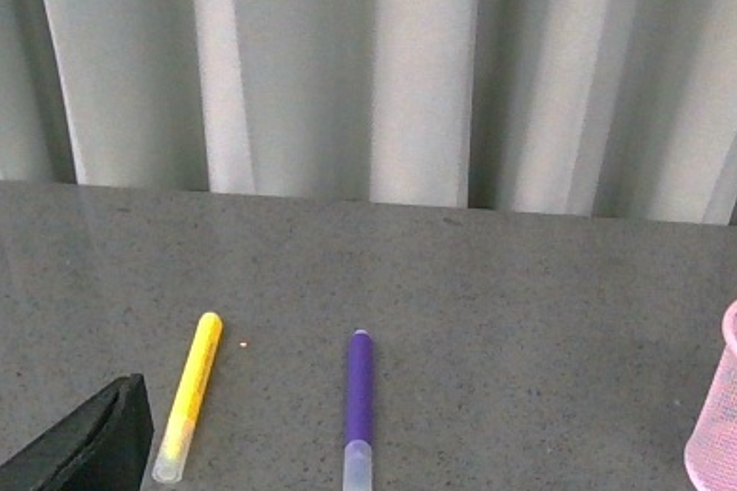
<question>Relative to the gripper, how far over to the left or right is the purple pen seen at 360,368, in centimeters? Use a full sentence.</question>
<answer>Centering the tool tip on the purple pen seen at 360,368 calls for a sideways translation of 1.9 cm to the left.</answer>
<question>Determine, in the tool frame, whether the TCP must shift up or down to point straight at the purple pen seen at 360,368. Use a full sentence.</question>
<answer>In the end effector's frame, the vertical direction toward the purple pen seen at 360,368 is down.</answer>
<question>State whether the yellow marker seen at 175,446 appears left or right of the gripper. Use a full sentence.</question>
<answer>The side of the gripper that the yellow marker seen at 175,446 is on is the left.</answer>
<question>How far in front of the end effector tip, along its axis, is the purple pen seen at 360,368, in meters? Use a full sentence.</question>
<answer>The remaining forward travel before the fingers are even with the purple pen seen at 360,368 is 0.292 m.</answer>
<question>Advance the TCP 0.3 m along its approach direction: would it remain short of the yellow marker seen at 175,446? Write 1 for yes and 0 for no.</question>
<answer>0</answer>
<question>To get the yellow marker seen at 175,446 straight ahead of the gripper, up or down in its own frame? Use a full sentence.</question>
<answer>In the tool frame, pointing straight at the yellow marker seen at 175,446 requires the gripper to move down.</answer>
